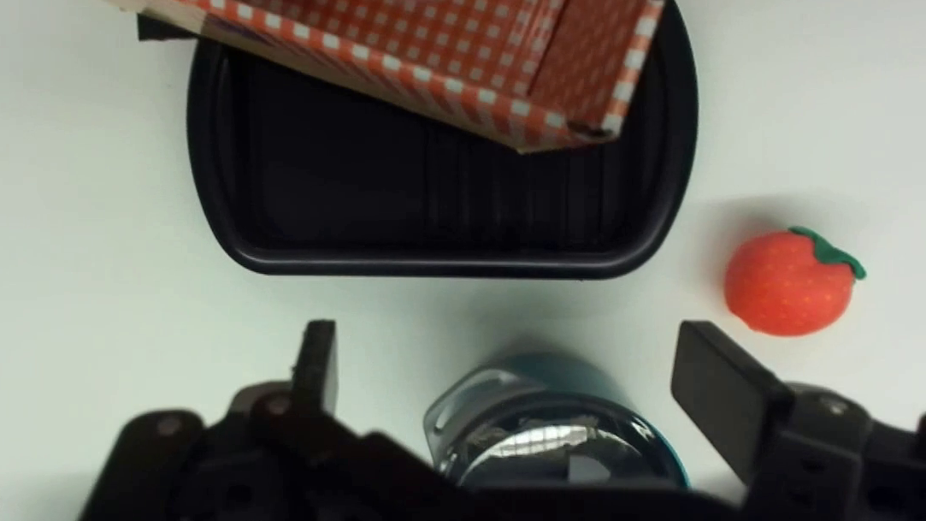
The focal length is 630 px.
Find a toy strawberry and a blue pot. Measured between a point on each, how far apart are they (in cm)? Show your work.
Toy strawberry: pixel (790, 281), depth ~ 29.3 cm
Blue pot: pixel (559, 370), depth ~ 31.7 cm
Difference in the image plane ~ 11.1 cm
Depth difference = 31.7 - 29.3 = 2.4 cm
Total distance = sqrt(difference in the image plane**2 + depth difference**2) = sqrt(11.1**2 + 2.4**2) = 11.4 cm
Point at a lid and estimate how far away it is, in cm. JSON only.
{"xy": [533, 448], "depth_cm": 26.9}
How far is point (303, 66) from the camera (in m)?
0.27
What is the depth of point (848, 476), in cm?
8.9
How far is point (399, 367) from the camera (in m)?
0.37
